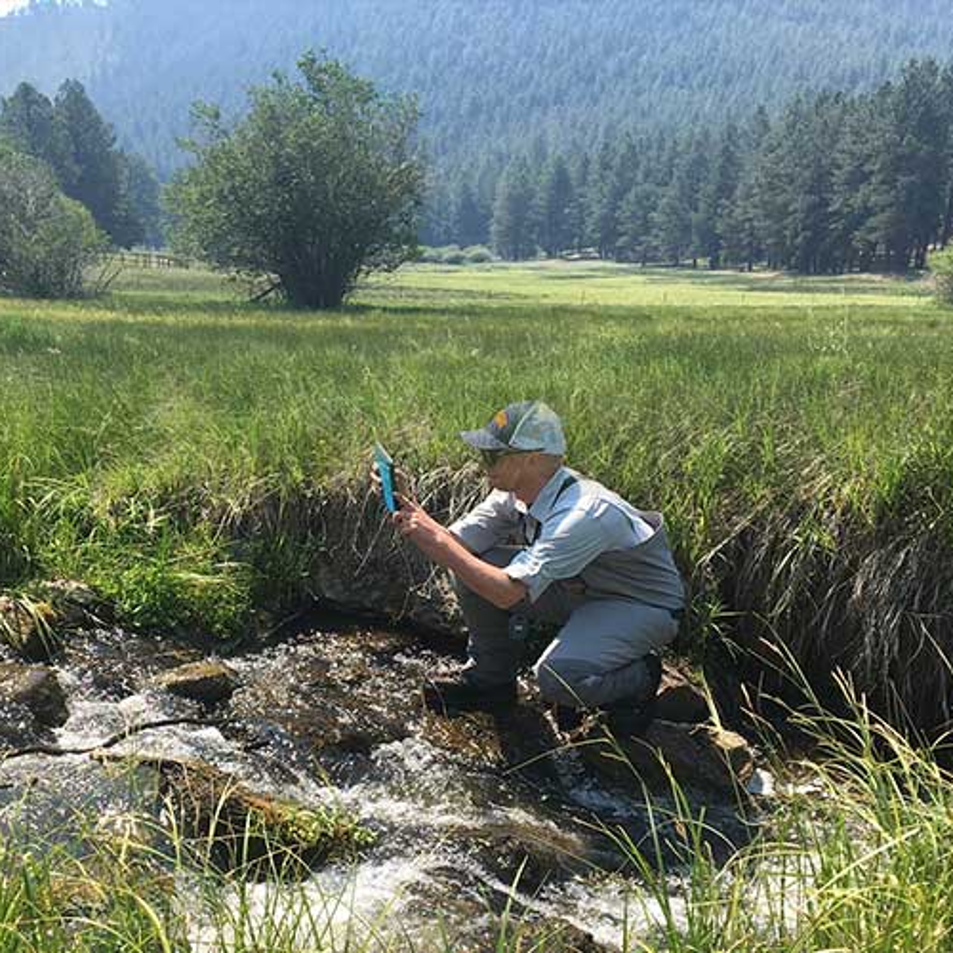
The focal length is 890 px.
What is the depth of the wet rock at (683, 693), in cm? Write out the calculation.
Opposite edges: (677, 669), (677, 722)
Physical size ~ 28.0 cm
Size in the image = 722 - 669 = 53 px
Distance from the camera = focal length * physical size / size in the image = 890 * 28.0 / 53 = 470.2 cm
